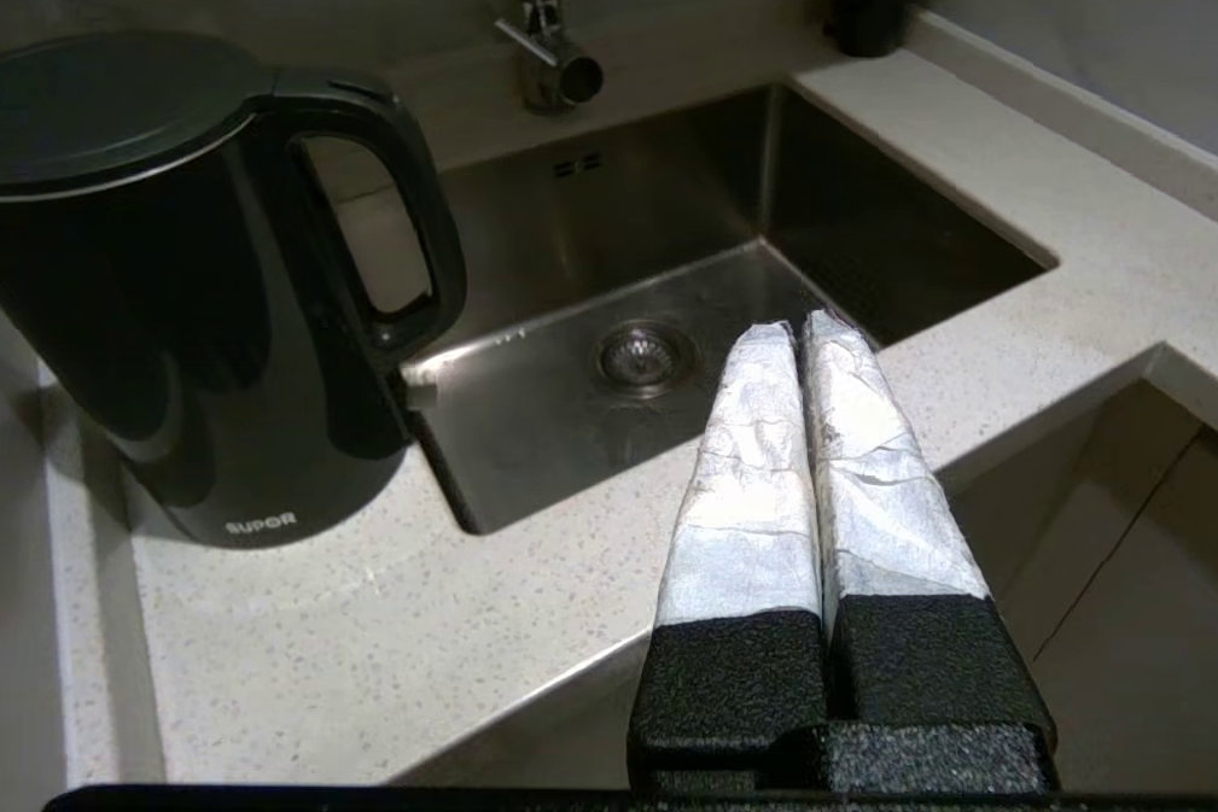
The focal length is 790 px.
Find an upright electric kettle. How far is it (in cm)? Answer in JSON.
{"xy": [182, 281], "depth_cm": 31.0}
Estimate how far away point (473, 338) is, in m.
0.794
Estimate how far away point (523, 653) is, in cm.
39.2
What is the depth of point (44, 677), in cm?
32.4
